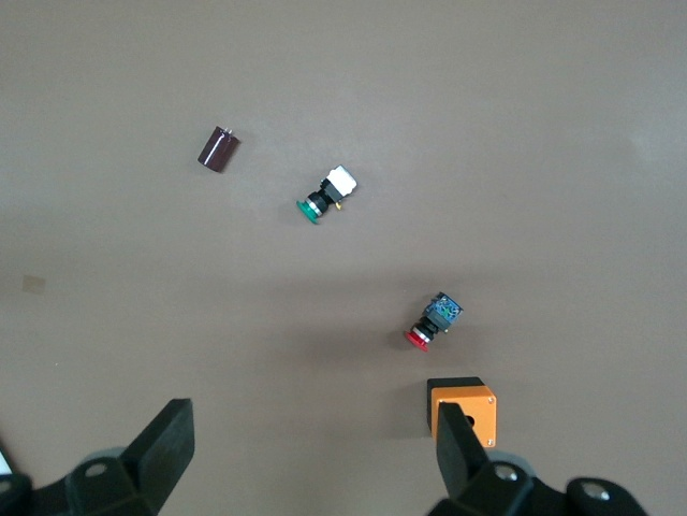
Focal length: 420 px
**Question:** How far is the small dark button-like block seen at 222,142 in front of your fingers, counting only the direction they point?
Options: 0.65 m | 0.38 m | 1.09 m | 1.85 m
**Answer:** 0.38 m

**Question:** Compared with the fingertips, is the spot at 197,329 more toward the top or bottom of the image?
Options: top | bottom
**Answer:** top

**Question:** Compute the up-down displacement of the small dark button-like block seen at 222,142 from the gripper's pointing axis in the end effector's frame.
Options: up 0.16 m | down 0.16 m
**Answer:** up 0.16 m

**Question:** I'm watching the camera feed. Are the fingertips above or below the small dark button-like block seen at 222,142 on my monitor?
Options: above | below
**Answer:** below

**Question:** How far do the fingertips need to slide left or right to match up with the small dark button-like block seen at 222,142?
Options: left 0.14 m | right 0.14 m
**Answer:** left 0.14 m

